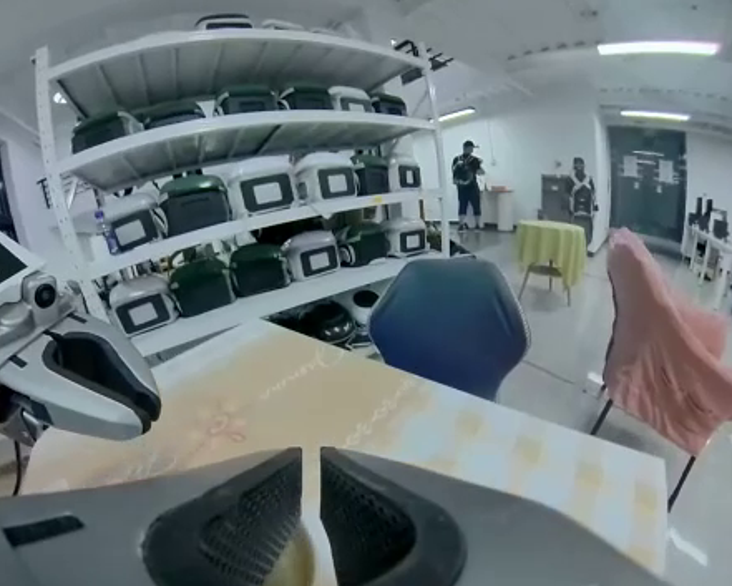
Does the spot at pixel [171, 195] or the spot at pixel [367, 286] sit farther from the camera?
The spot at pixel [367, 286].
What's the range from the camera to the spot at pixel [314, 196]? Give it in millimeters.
1160 mm.
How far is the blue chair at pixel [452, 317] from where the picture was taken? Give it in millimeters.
729 mm.
